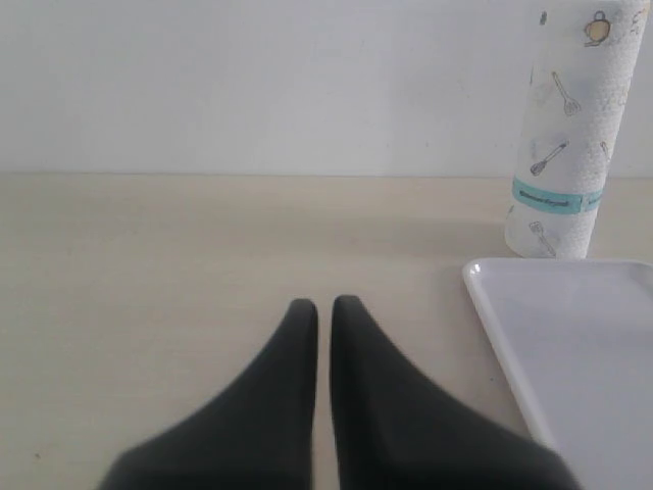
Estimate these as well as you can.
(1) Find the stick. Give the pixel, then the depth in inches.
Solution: Can't see any stick.
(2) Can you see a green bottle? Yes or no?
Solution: No.
(3) What depth would a depth sensor at the camera report for the tray? Give it in inches.
Solution: 16.1
(4) If I drew a straight line from the spot at (647, 359) to the spot at (78, 70), how long would it be? Give it in inches.
Solution: 26.7
